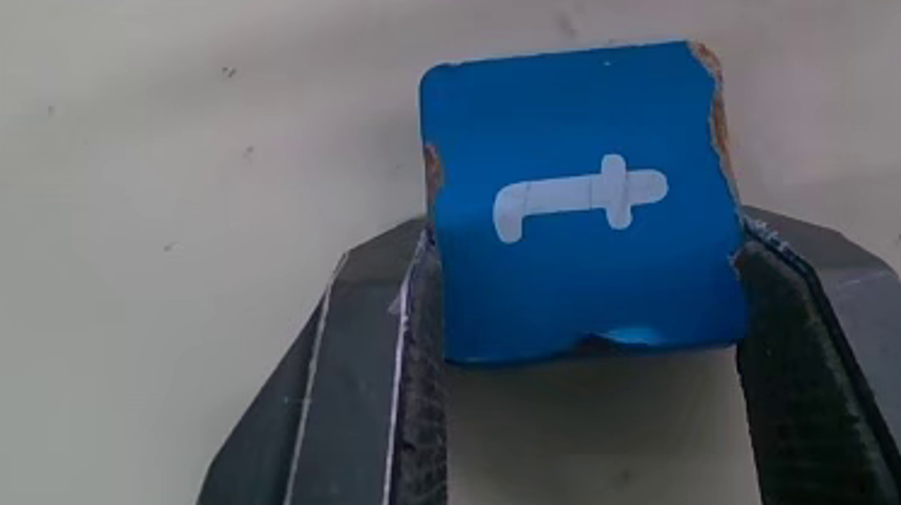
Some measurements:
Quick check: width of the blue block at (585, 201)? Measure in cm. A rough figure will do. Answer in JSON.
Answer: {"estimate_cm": 3}
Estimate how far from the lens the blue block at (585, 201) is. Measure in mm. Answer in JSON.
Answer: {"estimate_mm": 94}
